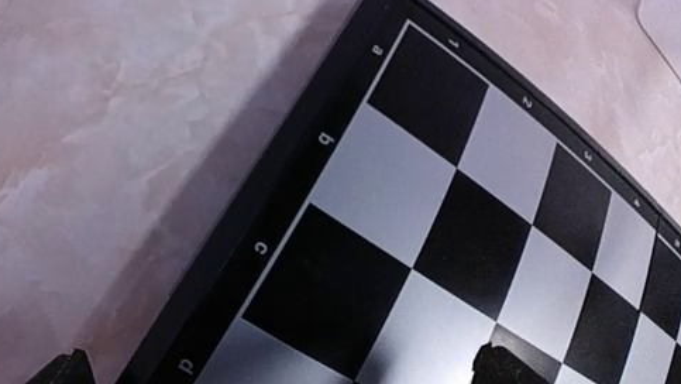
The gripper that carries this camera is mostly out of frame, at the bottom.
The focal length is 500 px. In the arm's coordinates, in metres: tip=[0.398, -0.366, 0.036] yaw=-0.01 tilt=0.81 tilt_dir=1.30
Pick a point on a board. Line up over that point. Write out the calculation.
Board: at (425, 216)
Where the gripper would land: (267, 375)
Error right in the image ≈ 0.044 m
Error up in the image ≈ 0.037 m
Image right, in the arm's axes = (cos(yaw), sin(yaw)) = (cos(-0.01), sin(-0.01)) = (1.000, -0.010)
Image up, in the arm's axes = (-sin(yaw), cos(yaw)) = (0.010, 1.000)
Move = error right × image right + error up × image up = 0.044 × (1.000, -0.010) + 0.037 × (0.010, 1.000) = (0.044, 0.037) m
Goal = tip + move = (0.398, -0.366) + (0.044, 0.037) = (0.442, -0.329) m
Length of the move = √(0.044² + 0.037²) = 0.057 m
Lined up before the move (within 0.02 m)? 0.057 ≥ 0.02, so no
